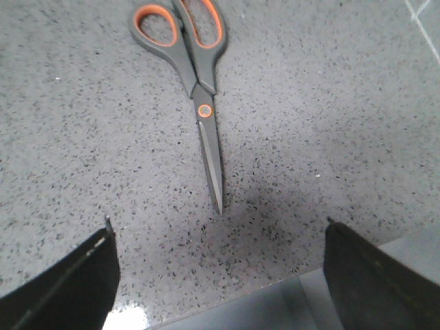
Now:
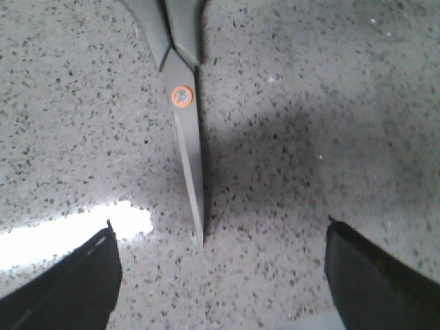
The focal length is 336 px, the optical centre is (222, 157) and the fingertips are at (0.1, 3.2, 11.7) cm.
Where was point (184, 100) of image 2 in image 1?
[207, 112]
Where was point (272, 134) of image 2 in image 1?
[265, 137]
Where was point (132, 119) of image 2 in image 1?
[169, 128]
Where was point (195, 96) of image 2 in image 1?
[213, 111]
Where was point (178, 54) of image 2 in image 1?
[202, 87]
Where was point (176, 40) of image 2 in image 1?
[200, 79]
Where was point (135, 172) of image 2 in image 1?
[171, 163]
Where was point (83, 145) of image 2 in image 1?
[135, 145]
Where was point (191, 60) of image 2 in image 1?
[210, 90]
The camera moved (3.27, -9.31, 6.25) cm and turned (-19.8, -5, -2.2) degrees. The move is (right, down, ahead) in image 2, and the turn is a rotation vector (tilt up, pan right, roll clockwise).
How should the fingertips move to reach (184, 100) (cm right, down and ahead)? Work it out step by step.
Same point in image 1: (207, 112)
Lens distortion: small
With the camera's turn undone = (207, 112) rotated by (19.8, 5, 2.2) degrees = (241, -17)
Disparity in y = -17 - 100 = -117 px
Pixels from centre = -17 - 157 = -174 px
Depth = (focal length × move down - pixels from centre × move ahead) / disparity = (336 × (-9.31) - (-174) × 6.25) / (-117) = (-3128.16 - (-1087.5)) / (-117) = -2040.66 / (-117) = 17.4 cm
Right of the camera = (x - centre x) × depth / focal length = (184 - 222) × 17.4 / 336 = -2.0 cm
Down from the camera = (y - centre y) × depth / focal length = (100 - 157) × 17.4 / 336 = -3.0 cm
Offset = (right, down, depth) - fingertips = (-2.0, -3.0, 17.4) - (0.1, 3.2, 11.7) = (-2.1, -6.2, 5.7) cm
If I closed now, would that point be between the fingertips? no
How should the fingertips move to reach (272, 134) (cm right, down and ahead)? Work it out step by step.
Same point in image 1: (265, 137)
Lens distortion: small
With the camera's turn undone = (265, 137) rotated by (19.8, 5, 2.2) degrees = (304, 14)
Disparity in y = 14 - 134 = -120 px
Pixels from centre = 14 - 157 = -143 px
Depth = (focal length × move down - pixels from centre × move ahead) / disparity = (336 × (-9.31) - (-143) × 6.25) / (-120) = (-3128.16 - (-893.75)) / (-120) = -2234.41 / (-120) = 18.6 cm
Right of the camera = (x - centre x) × depth / focal length = (272 - 222) × 18.6 / 336 = 2.8 cm
Down from the camera = (y - centre y) × depth / focal length = (134 - 157) × 18.6 / 336 = -1.3 cm
Offset = (right, down, depth) - fingertips = (2.8, -1.3, 18.6) - (0.1, 3.2, 11.7) = (2.7, -4.5, 6.9) cm
If I closed now, would that point be between the fingertips? no
